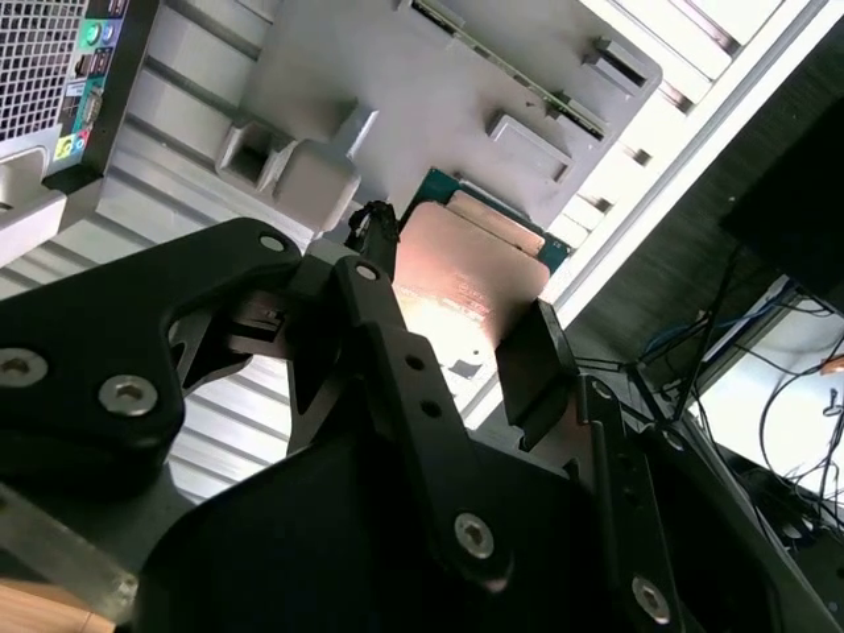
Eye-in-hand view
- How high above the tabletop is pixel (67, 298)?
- 29.1 centimeters
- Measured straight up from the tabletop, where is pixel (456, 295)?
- 22.1 centimeters
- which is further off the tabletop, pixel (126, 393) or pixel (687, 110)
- pixel (126, 393)
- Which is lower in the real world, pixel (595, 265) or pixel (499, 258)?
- pixel (595, 265)
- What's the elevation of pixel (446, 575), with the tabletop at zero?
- 31.8 centimeters
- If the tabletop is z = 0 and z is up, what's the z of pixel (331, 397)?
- 27.8 centimeters
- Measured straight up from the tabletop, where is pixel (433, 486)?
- 30.8 centimeters
